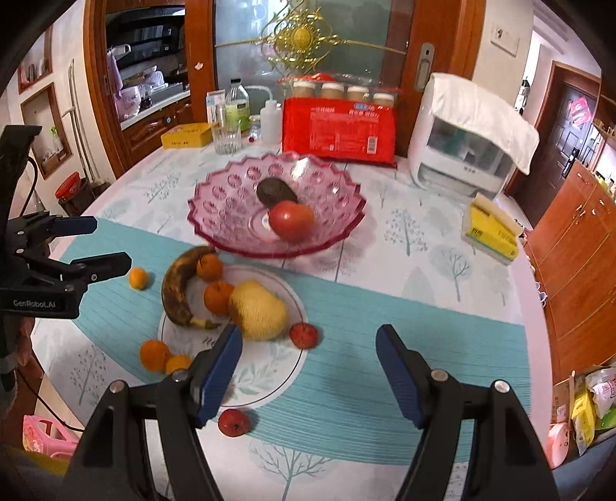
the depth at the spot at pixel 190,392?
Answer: 0.065 m
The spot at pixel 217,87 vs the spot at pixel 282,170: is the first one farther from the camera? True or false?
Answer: True
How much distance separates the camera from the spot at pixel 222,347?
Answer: 0.088 m
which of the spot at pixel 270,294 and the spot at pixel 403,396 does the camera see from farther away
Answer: The spot at pixel 270,294
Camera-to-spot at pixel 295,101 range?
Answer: 0.447 m
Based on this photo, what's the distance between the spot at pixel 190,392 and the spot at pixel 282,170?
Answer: 0.437 m
